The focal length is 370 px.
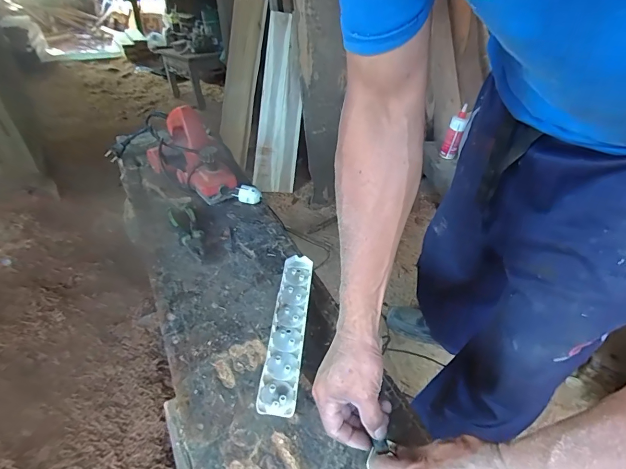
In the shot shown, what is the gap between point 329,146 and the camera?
1.583 m

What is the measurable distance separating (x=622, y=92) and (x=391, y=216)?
19.8cm

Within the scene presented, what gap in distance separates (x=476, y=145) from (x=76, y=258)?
119.2cm

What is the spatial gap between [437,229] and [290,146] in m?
1.023

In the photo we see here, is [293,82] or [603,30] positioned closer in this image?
[603,30]

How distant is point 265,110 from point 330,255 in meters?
0.686

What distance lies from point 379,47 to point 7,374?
87.2cm

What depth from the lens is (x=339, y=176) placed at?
0.378m

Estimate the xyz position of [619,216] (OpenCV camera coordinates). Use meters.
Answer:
(0.333, -0.019, 0.394)

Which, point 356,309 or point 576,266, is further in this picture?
point 576,266

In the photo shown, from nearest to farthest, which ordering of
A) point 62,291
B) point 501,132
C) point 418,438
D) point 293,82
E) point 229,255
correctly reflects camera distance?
point 418,438 → point 501,132 → point 229,255 → point 62,291 → point 293,82

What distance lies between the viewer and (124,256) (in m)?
1.229

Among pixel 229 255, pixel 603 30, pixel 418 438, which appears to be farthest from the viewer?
pixel 229 255

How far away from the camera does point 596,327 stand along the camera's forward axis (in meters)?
0.439

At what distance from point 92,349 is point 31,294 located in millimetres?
233

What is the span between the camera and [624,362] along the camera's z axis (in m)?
0.934

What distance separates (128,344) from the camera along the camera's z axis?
3.021ft

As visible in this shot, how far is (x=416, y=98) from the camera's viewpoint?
0.356 meters

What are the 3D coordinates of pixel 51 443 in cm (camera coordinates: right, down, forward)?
(-46.5, 37.2, 65.6)

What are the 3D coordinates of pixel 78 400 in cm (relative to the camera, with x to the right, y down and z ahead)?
(-47.9, 33.9, 75.4)

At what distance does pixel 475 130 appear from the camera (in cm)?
61.3

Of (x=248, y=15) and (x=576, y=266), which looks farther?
(x=248, y=15)

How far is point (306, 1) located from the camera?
134.5 cm
